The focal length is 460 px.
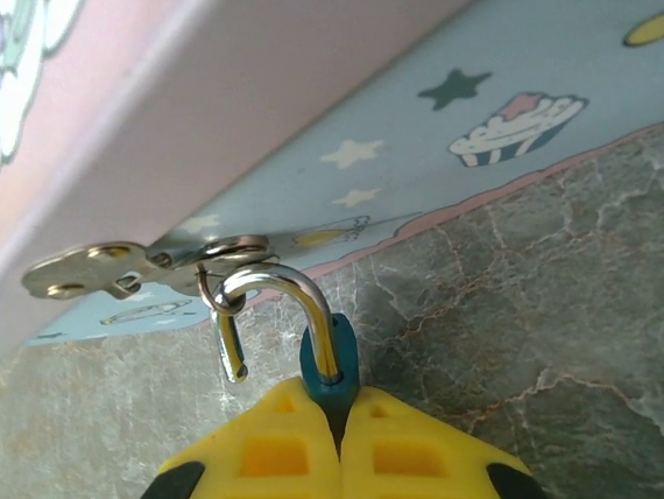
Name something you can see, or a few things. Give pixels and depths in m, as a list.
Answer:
- padlock (326, 372): 0.085 m
- grey marbled table (573, 315): 0.078 m
- cartoon-printed tin (317, 70): 0.039 m
- thin metal shackle (281, 275): 0.077 m
- metal hasp (96, 271): 0.065 m

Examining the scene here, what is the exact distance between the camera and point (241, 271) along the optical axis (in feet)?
0.26

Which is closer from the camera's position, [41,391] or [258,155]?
[258,155]

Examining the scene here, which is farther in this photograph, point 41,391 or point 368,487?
point 41,391

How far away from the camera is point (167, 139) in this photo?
0.143 ft

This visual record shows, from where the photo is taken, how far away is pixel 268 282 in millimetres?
78

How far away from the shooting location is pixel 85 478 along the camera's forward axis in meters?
0.23

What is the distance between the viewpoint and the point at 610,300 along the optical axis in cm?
7.4

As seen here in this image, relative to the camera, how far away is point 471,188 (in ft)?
0.26

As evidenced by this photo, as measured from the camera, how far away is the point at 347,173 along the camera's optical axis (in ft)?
0.20

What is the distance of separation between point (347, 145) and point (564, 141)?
0.120 feet

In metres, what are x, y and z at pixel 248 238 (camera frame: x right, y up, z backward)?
(-0.014, 0.002, -0.076)

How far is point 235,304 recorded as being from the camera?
0.08 meters

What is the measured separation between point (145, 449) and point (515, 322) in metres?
0.17

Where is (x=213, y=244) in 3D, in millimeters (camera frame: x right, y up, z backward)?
(-19, 1, -74)

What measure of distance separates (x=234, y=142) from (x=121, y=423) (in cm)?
19.8

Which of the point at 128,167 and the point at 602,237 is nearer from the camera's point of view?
the point at 128,167

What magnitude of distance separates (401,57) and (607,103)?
3.5 centimetres
